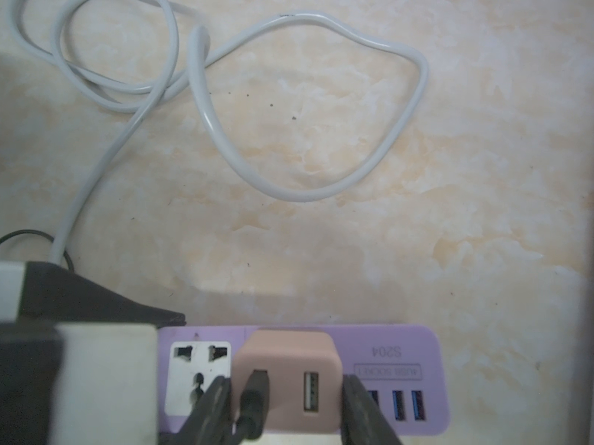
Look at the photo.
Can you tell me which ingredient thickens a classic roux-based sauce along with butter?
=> Flour
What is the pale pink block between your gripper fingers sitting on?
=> A lilac power strip
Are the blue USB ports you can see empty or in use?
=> Empty
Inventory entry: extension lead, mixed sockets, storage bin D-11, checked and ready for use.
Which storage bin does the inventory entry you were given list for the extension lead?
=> The extension lead is listed in storage bin D-11.
Can you tell how far the short lilac power strip at 395,369 is from the camera? Answer in a sentence.
=> The short lilac power strip at 395,369 is at a depth of 11.8 cm.
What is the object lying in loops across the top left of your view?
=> It is a white cable.
